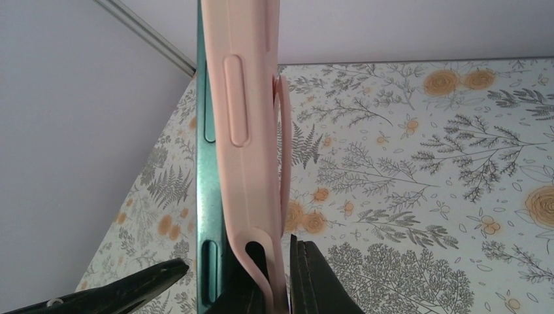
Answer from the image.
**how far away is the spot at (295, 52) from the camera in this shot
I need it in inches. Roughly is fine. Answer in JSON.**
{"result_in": 20}

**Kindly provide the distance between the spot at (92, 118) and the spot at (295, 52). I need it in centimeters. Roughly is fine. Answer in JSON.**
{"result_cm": 50}

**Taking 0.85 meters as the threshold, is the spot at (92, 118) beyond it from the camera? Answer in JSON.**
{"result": false}

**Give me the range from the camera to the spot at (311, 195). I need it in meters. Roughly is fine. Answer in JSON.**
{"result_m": 0.39}

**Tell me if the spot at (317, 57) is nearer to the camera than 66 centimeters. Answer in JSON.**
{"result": true}

